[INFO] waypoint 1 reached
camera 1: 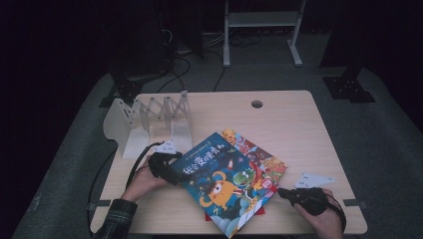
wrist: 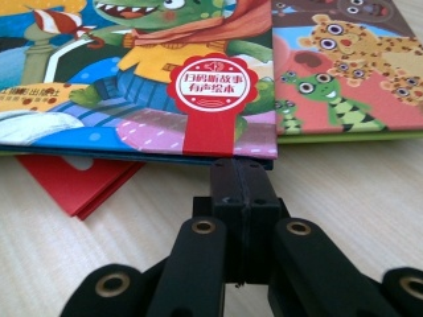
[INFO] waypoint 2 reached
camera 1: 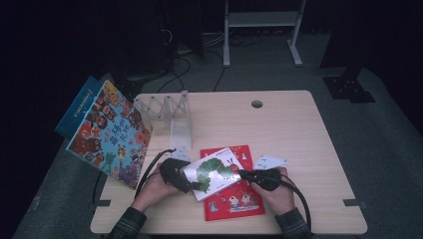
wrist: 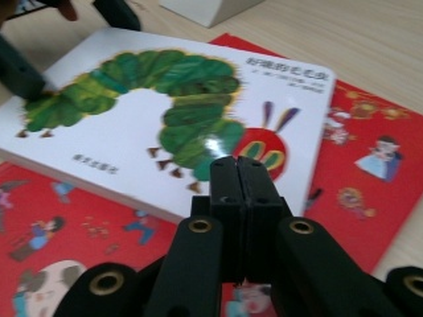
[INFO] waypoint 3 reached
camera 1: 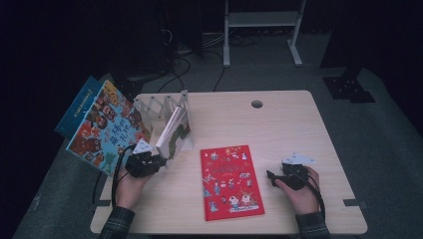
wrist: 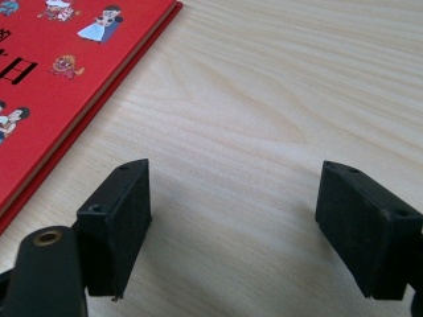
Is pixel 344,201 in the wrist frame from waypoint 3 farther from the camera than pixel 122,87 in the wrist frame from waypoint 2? No
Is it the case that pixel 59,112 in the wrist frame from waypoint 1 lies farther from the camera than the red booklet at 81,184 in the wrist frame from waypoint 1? No
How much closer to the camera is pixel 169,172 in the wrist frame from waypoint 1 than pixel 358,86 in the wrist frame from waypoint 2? 2.2 inches
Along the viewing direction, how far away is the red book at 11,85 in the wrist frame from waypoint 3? 4.9 inches
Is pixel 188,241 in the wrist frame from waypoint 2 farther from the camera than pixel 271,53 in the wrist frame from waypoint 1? No
